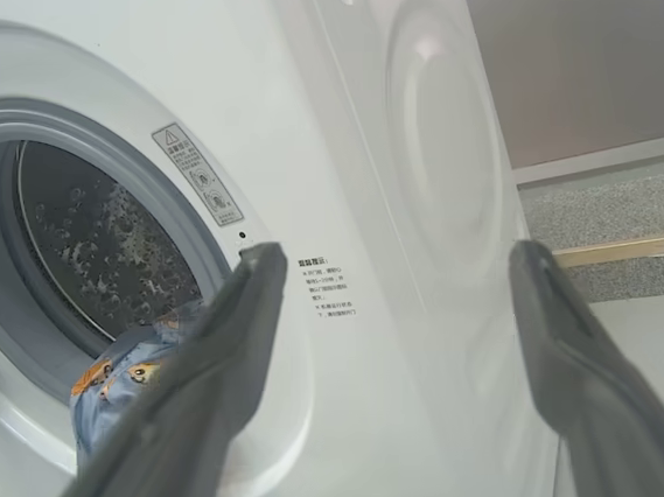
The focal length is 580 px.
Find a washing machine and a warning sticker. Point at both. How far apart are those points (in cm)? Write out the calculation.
Washing machine: at (104, 51), depth ≈ 36.8 cm
Warning sticker: at (172, 139), depth ≈ 39.6 cm
Difference across the image ≈ 6.4 cm
Depth difference = 39.6 − 36.8 = 2.8 cm
Distance = √(difference across the image² + depth difference²) = √(6.4² + 2.8²) = 7.0 cm
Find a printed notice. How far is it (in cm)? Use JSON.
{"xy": [327, 285], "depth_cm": 38.0}
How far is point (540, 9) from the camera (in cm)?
112.6
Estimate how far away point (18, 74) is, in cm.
41.8
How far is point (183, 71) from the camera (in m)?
0.35
